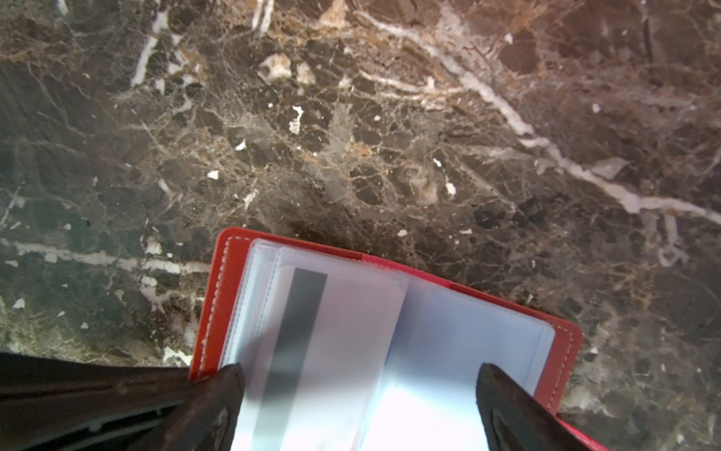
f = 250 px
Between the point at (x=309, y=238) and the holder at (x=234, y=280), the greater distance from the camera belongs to the point at (x=309, y=238).
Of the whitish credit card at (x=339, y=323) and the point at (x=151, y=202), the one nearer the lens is the whitish credit card at (x=339, y=323).
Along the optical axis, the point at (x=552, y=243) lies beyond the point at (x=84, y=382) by 3.4 cm.
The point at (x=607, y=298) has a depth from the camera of 11.1 cm.
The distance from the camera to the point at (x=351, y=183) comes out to 12.2 cm.
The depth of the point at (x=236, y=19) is 12.5 cm.
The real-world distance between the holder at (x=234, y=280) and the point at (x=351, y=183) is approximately 6.4 cm.
